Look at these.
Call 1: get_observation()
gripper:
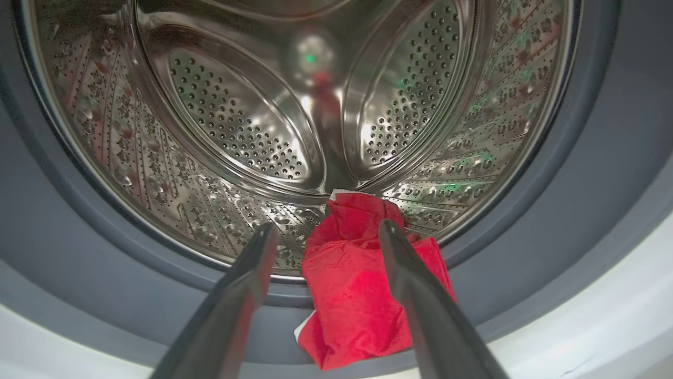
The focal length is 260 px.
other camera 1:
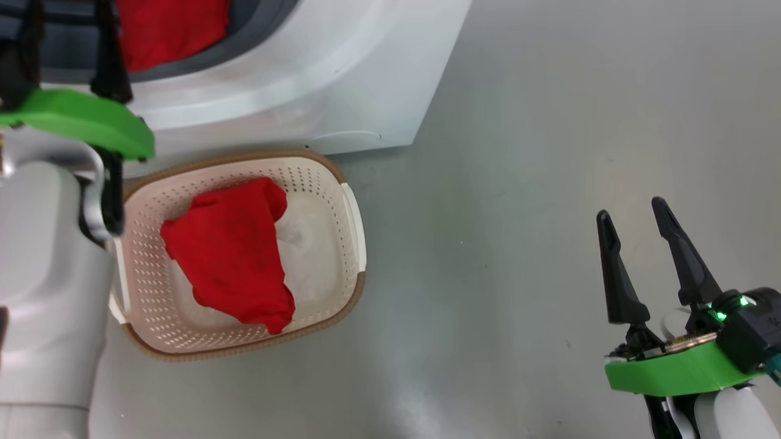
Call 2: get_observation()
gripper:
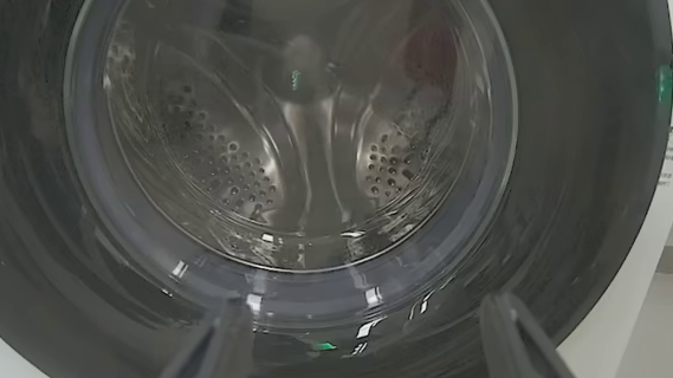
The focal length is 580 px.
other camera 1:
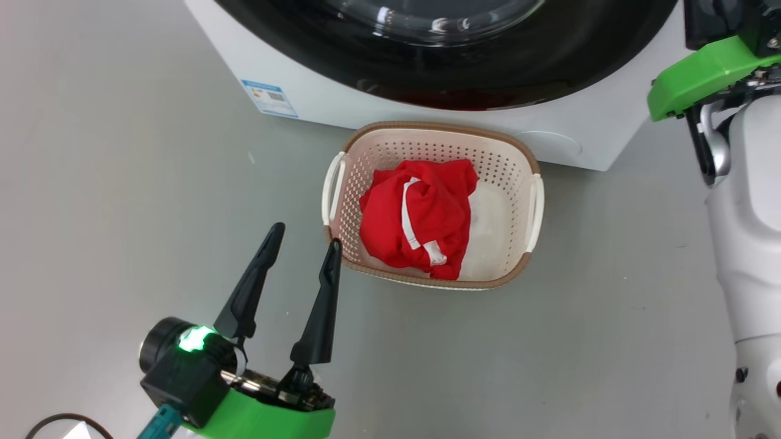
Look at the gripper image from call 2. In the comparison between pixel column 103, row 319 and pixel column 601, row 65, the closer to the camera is pixel column 601, row 65.
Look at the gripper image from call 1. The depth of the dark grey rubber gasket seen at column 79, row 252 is 173 mm.
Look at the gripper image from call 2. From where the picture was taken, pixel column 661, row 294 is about 1250 mm away.
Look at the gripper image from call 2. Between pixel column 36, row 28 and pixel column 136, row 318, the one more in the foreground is pixel column 36, row 28.
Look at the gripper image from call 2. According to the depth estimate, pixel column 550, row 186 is 394 mm from the camera.
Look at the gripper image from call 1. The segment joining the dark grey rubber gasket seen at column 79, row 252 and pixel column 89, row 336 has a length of 61 mm.
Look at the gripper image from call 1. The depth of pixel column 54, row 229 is 165 mm.
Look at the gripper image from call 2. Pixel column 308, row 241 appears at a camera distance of 479 mm.
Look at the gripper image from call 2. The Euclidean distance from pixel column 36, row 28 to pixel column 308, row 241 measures 236 mm.
